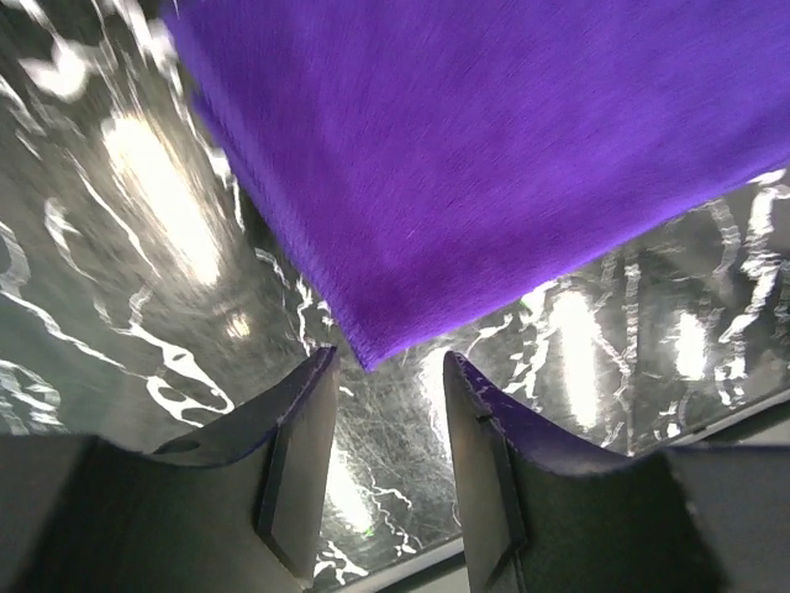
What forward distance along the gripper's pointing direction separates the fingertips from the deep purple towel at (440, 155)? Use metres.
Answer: 0.070 meters
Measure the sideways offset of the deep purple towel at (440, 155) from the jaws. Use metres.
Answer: 0.017 meters right
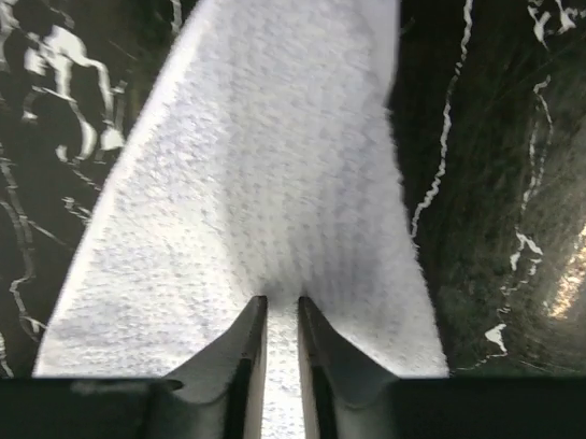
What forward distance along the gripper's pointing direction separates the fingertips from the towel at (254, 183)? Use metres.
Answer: 0.021 meters
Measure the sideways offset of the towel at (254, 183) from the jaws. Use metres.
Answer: 0.008 meters left
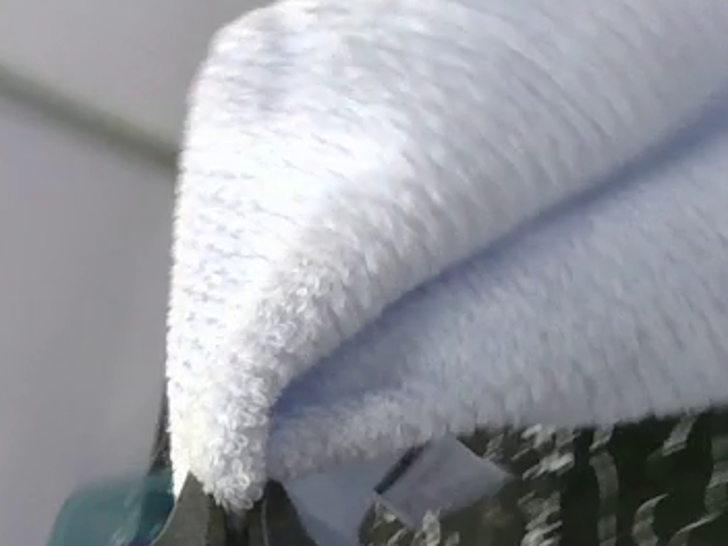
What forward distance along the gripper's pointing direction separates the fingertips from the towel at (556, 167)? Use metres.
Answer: 0.047 meters
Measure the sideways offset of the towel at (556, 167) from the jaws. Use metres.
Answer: 0.060 meters right
